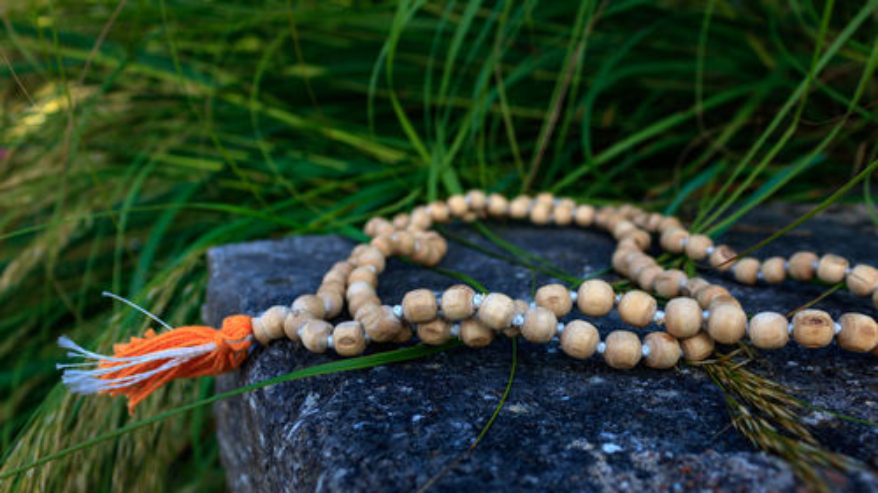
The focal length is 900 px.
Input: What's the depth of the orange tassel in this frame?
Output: Around 20.4 cm.
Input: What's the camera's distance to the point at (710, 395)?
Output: Around 19.2 cm.
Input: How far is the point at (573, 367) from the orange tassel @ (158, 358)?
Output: Around 9.4 cm.
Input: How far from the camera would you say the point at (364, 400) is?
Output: Around 19.3 cm.
